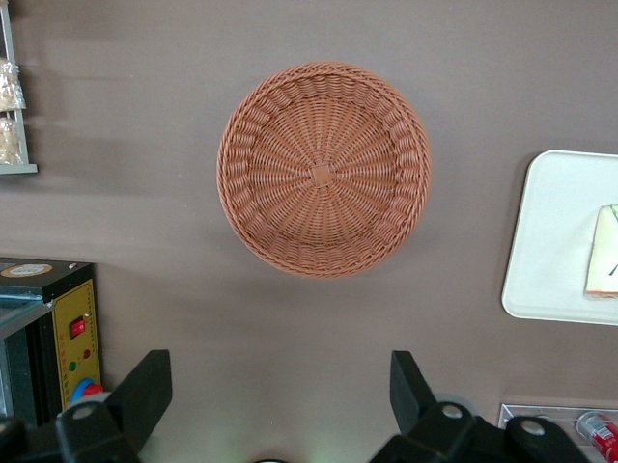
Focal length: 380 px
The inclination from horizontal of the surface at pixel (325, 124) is 2 deg.
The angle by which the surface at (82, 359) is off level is 89 deg.
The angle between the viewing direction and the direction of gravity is 12 deg.
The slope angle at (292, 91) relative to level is 62 deg.
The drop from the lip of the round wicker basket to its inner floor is 5 cm.
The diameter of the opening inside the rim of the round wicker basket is 27 cm.
